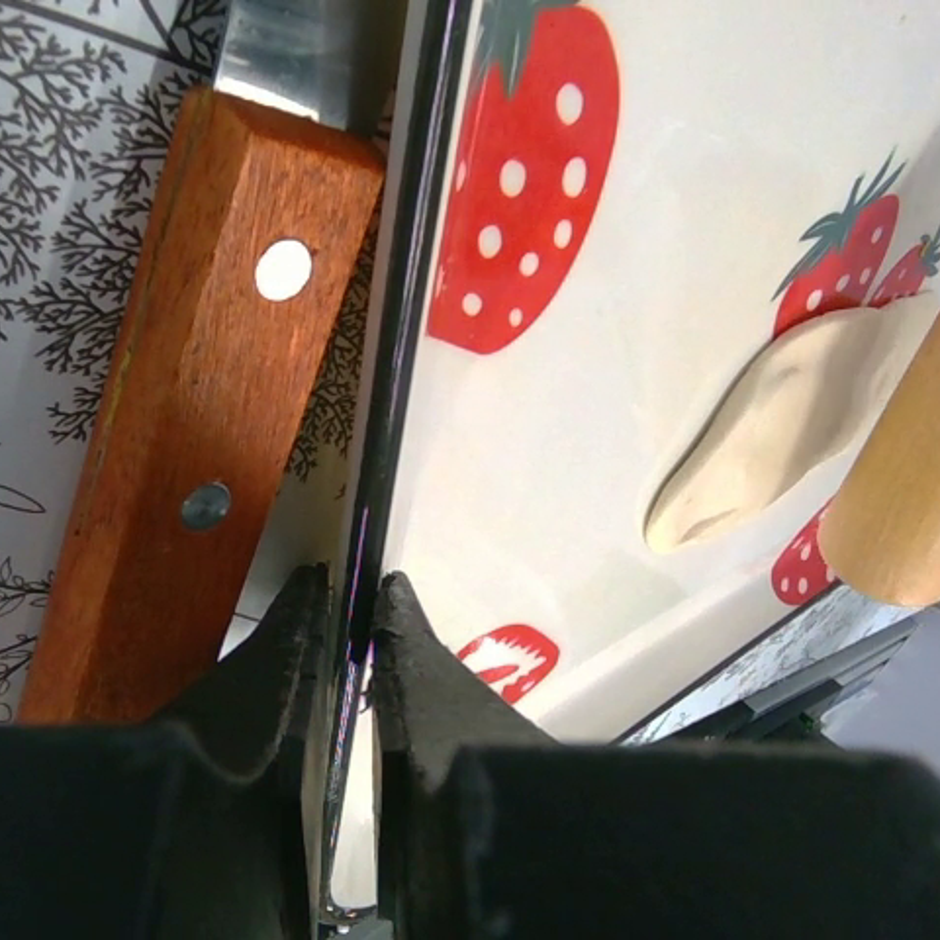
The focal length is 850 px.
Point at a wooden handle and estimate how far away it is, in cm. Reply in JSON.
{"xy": [271, 181], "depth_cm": 8.4}
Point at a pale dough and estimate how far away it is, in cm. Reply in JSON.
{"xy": [807, 400], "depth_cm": 23.3}
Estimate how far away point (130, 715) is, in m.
0.116
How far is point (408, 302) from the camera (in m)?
0.106
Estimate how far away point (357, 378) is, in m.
0.124
